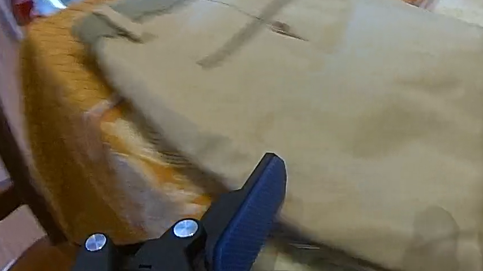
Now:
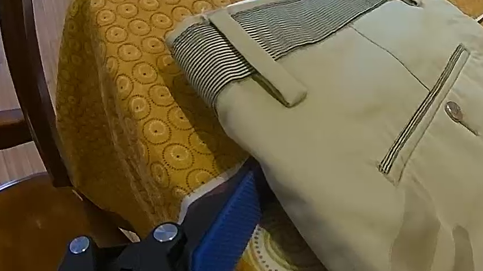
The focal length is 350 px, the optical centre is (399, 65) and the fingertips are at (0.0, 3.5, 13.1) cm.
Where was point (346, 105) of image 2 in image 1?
[184, 37]
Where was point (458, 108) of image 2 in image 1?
[283, 24]
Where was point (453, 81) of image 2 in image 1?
[280, 9]
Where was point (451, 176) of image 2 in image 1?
[265, 64]
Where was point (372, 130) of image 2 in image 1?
[200, 46]
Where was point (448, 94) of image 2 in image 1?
[273, 17]
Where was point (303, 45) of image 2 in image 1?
[157, 11]
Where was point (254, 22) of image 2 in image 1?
[122, 6]
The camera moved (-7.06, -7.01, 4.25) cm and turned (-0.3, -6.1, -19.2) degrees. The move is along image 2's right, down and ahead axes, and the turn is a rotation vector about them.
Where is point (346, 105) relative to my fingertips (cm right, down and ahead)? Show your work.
Match in image 1: (184, 37)
Lens distortion: too large to triangulate
Depth by eye ≈ 13.8 cm
Right of the camera = (x - centre x) × depth / focal length = (346 - 399) × 13.8 / 350 = -2.1 cm
Down from the camera = (y - centre y) × depth / focal length = (105 - 65) × 13.8 / 350 = 1.6 cm
Offset = (right, down, depth) - fingertips = (-2.1, 1.6, 13.8) - (0.0, 3.5, 13.1) = (-2.1, -1.9, 0.7) cm
Between the fingers? maybe
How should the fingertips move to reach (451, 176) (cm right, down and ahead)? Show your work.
Match in image 1: (265, 64)
Lens distortion: small
Without the rotation = (265, 64) rotated by (0.3, 6.1, 19.2) degrees = (313, 26)
Shift in y = 26 - 176 = -150 px
Pixels from centre = 26 - 65 = -39 px
Depth = (focal length × move down - pixels from centre × move ahead) / shift = (350 × (-7.01) - (-39) × 4.25) / (-150) = (-2453.5 - (-165.75)) / (-150) = -2287.75 / (-150) = 15.3 cm
Right of the camera ≈ 2.4 cm
Down from the camera ≈ 5.1 cm
Offset = (right, down, depth) - fingertips = (2.4, 5.1, 15.3) - (0.0, 3.5, 13.1) = (2.4, 1.6, 2.2) cm
Between the fingers? no
